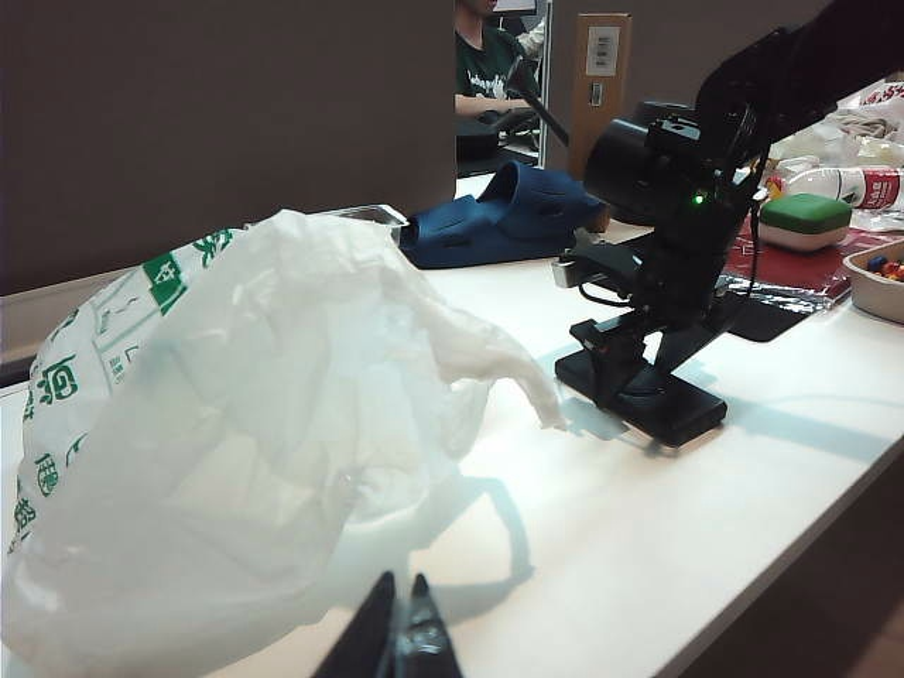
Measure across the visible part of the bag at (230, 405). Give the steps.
True span ≈ 23.7 cm
Edges: (165, 255), (322, 617)
Span in the image = √((322 − 165)² + (617 − 255)²) = 395 px
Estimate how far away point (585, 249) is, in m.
0.563
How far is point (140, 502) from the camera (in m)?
0.284
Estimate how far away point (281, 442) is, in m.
0.334
